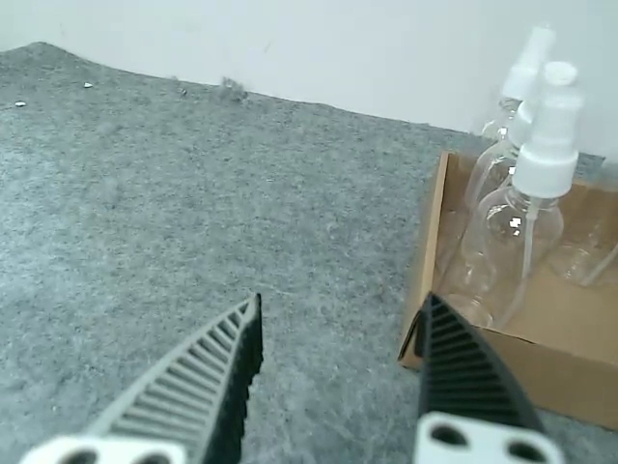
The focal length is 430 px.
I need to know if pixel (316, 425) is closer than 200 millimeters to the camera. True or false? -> False.
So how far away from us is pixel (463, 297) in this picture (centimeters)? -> 29.6 centimeters.
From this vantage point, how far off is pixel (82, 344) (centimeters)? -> 26.6 centimeters.
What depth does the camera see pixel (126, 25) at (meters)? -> 0.571 meters.
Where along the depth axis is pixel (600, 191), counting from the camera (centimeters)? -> 33.0 centimeters.
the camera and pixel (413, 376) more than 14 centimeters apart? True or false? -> True.
